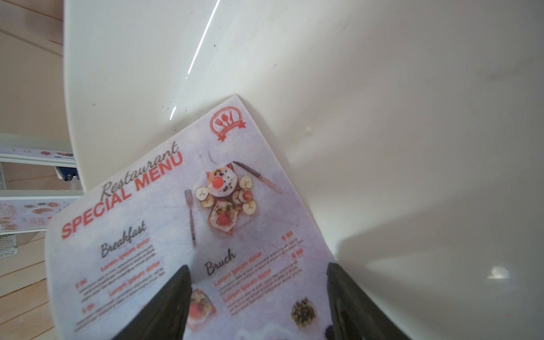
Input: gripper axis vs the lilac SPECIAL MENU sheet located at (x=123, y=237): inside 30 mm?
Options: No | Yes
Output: No
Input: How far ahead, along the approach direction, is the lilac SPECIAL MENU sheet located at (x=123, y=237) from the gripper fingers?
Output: 0.017 m
